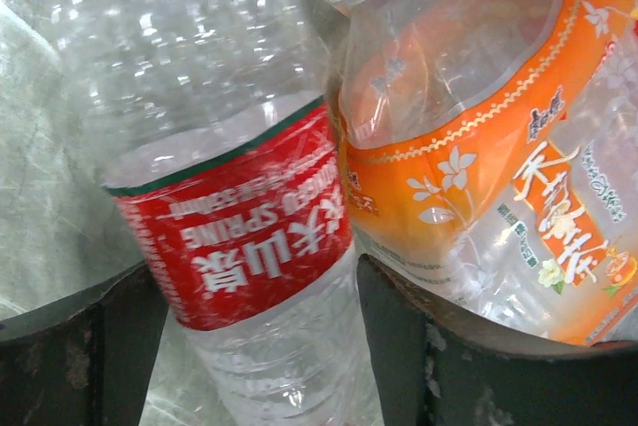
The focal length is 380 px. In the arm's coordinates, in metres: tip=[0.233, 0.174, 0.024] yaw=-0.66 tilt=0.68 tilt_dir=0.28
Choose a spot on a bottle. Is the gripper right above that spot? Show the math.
Bottle: pixel (192, 68)
Where the gripper would land: (263, 260)
Error right in the picture ≈ -0.025 m
Error up in the picture ≈ 0.069 m
Picture right, in the arm's axes = (cos(yaw), sin(yaw)) = (cos(-0.66), sin(-0.66)) = (0.790, -0.613)
Picture up, in the arm's axes = (-sin(yaw), cos(yaw)) = (0.613, 0.790)
Move = error right × picture right + error up × picture up = -0.025 × (0.790, -0.613) + 0.069 × (0.613, 0.790) = (0.023, 0.070) m
Goal = tip + move = (0.233, 0.174) + (0.023, 0.070) = (0.256, 0.244) m
Distance to move = √(0.023² + 0.070²) = 0.074 m
Lined up (within 0.02 m)? 0.074 ≥ 0.02, so no
